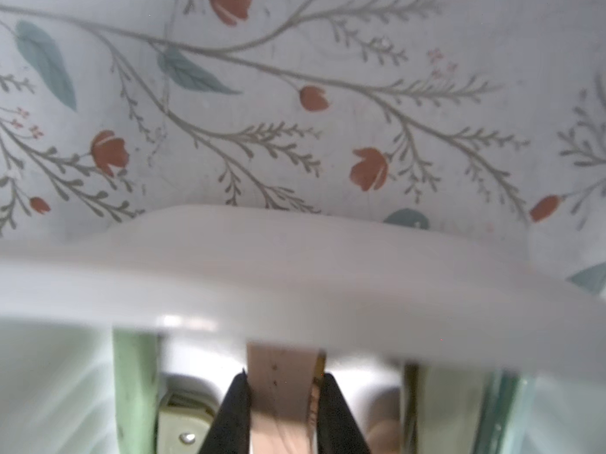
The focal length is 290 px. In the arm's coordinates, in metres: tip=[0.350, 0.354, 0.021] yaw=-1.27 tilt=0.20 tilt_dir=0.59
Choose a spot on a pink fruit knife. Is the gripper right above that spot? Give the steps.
Pink fruit knife: pixel (279, 393)
Where the gripper would land: (289, 390)
Gap right in the image: about -0.002 m
Gap up in the image: about 0.007 m
Image right, in the arm's axes = (cos(yaw), sin(yaw)) = (cos(-1.27), sin(-1.27)) = (0.296, -0.955)
Image up, in the arm's axes = (-sin(yaw), cos(yaw)) = (0.955, 0.296)
Move = gap right * image right + gap up * image up = -0.002 * (0.296, -0.955) + 0.007 * (0.955, 0.296) = (0.006, 0.004) m
Goal = tip + move = (0.350, 0.354) + (0.006, 0.004) = (0.356, 0.358) m
Distance to move = sqrt(0.006^2 + 0.004^2) = 0.007 m
Lined up (within 0.02 m)? 0.007 < 0.02, so yes
